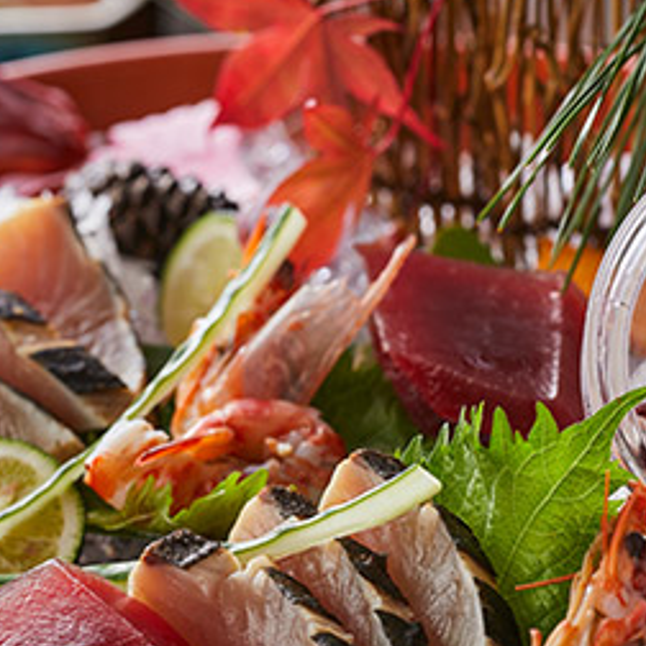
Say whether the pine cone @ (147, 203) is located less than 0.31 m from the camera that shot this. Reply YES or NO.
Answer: NO
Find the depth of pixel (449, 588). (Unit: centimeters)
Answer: 45.7 cm
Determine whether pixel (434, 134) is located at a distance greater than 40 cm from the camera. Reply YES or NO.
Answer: YES
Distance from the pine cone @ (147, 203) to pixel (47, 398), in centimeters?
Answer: 10.9 cm
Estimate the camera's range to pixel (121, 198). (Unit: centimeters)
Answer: 65.6 cm
